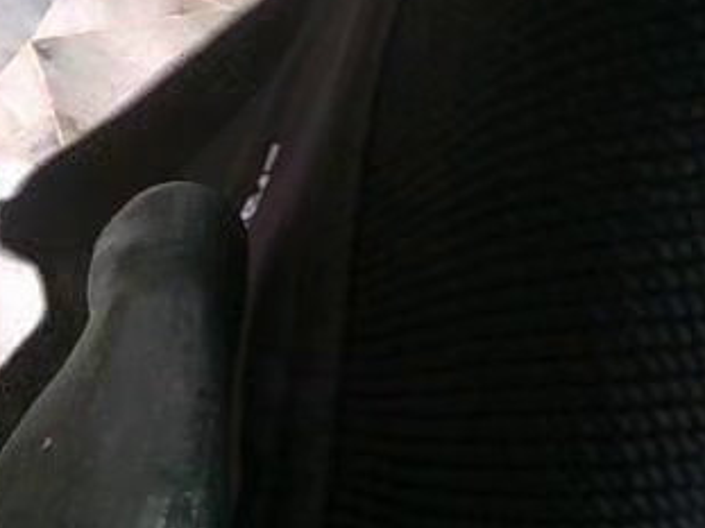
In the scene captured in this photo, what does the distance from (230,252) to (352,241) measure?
19 mm

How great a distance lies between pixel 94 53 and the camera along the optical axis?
0.982 m

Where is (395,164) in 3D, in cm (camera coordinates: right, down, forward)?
(0.3, -0.7, 6.6)

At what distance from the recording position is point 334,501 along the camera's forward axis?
0.209 ft

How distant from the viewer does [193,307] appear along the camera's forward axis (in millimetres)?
71

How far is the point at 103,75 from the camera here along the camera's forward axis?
3.169 ft

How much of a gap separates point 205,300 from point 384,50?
0.024m

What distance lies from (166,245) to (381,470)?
0.092 feet

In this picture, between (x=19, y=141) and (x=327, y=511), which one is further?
(x=19, y=141)

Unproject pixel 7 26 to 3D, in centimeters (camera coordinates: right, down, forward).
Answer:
(-38.7, -26.7, 98.3)

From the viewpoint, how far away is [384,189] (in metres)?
0.066

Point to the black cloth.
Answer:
(619,205)

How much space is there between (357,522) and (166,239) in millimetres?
30

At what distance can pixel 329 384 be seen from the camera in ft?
0.219

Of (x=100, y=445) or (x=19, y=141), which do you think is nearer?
(x=100, y=445)

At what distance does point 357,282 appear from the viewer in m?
0.067

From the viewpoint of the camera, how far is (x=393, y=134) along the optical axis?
0.067 meters
